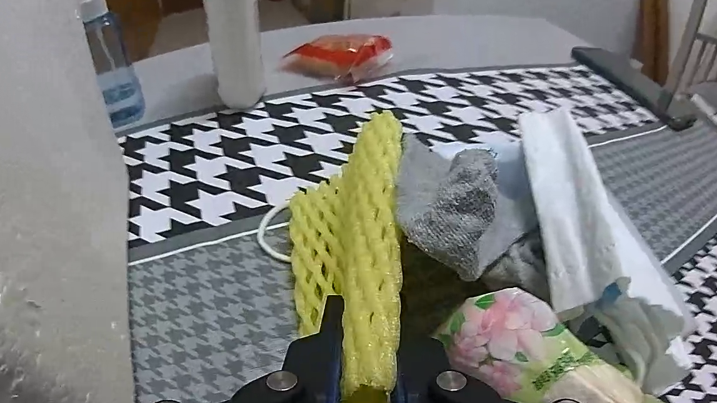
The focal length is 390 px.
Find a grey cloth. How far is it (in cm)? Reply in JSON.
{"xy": [467, 221], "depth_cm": 10.0}
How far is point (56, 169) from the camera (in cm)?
9.9
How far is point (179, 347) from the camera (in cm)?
13.6
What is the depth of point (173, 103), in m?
0.273
